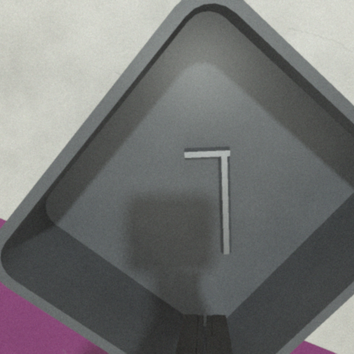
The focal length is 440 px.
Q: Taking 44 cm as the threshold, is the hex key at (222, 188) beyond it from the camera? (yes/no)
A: no
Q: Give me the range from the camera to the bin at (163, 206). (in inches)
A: 10.0
